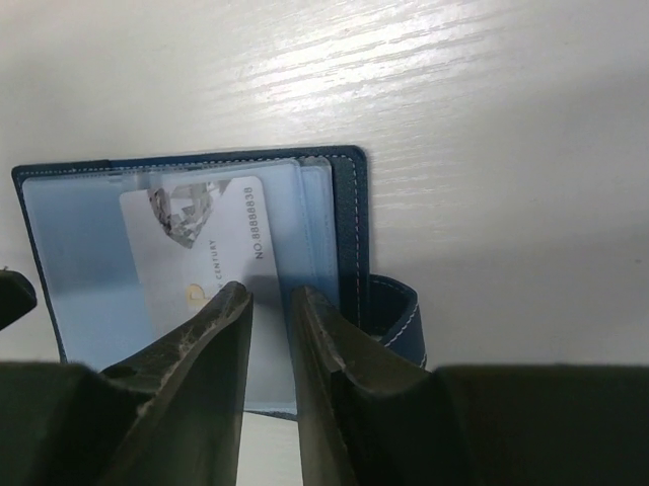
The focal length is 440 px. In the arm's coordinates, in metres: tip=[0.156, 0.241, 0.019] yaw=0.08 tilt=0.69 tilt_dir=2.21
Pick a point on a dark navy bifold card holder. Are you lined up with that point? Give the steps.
Dark navy bifold card holder: at (71, 191)
Where the gripper would land if it went straight down: (275, 291)
Offset right in the picture ≈ -0.095 m
Offset up in the picture ≈ 0.026 m
Picture right, in the arm's axes = (cos(yaw), sin(yaw)) = (cos(0.08), sin(0.08)) = (0.997, 0.080)
Picture up, in the arm's axes = (-sin(yaw), cos(yaw)) = (-0.080, 0.997)
Move = offset right × picture right + offset up × picture up = -0.095 × (0.997, 0.080) + 0.026 × (-0.080, 0.997) = (-0.097, 0.018) m
Goal = tip + move = (0.156, 0.241) + (-0.097, 0.018) = (0.059, 0.259) m
Distance to move = √((-0.097)² + 0.018²) = 0.099 m
Lined up (within 0.02 m)? 0.099 ≥ 0.02, so no
